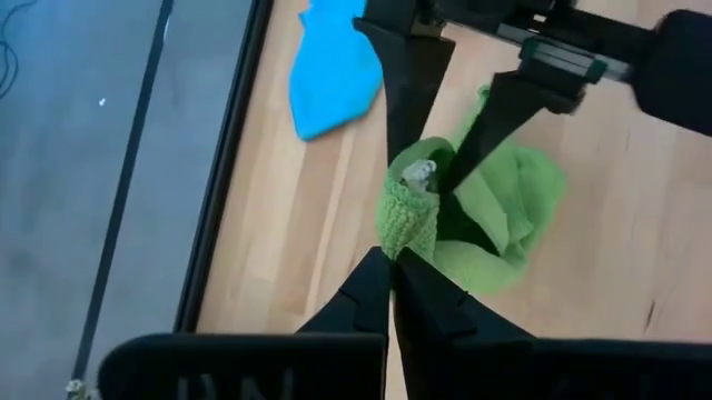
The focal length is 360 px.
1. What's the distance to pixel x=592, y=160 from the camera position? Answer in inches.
13.8 inches
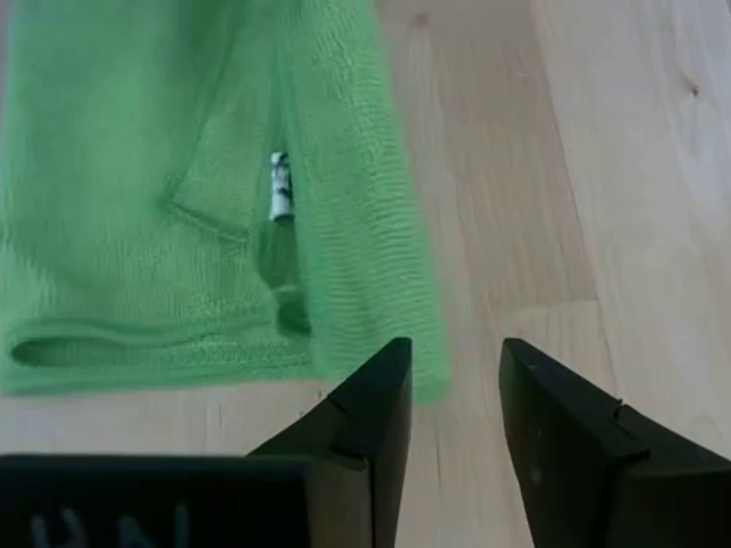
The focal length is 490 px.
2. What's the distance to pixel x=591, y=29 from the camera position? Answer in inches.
8.0 inches
